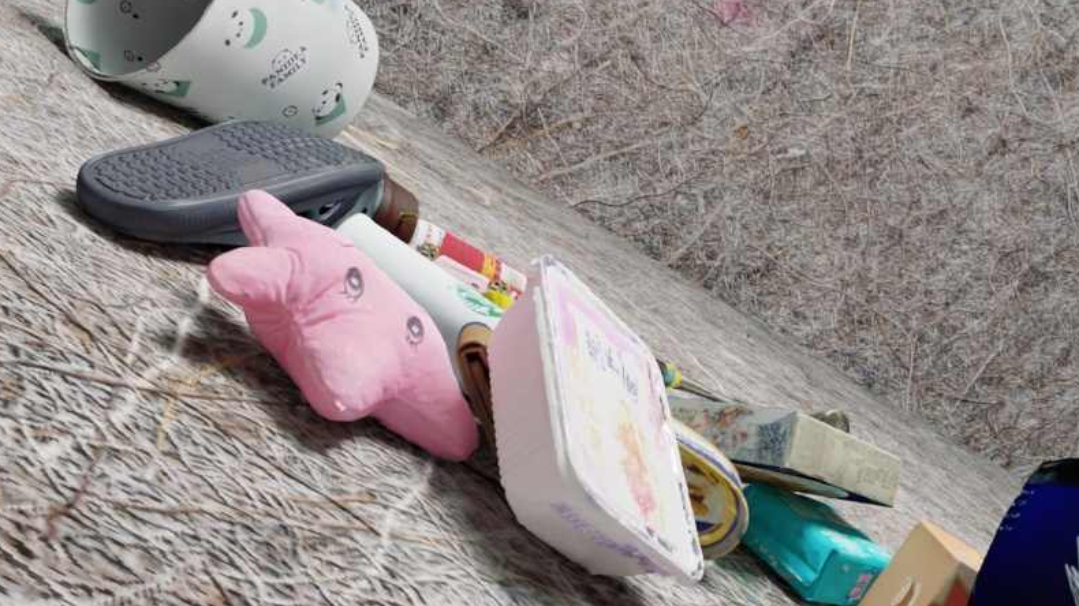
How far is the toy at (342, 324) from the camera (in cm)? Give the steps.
Opposite edges: (238, 208), (477, 446)
Real span ≈ 19.1 cm
Span in pixels = √((477 - 238)² + (446 - 208)²) = 337 px
Focal length ≈ 1250 px
Depth = focal length × real span / span in pixels = 1250 × 19.1 / 337 = 70.8 cm
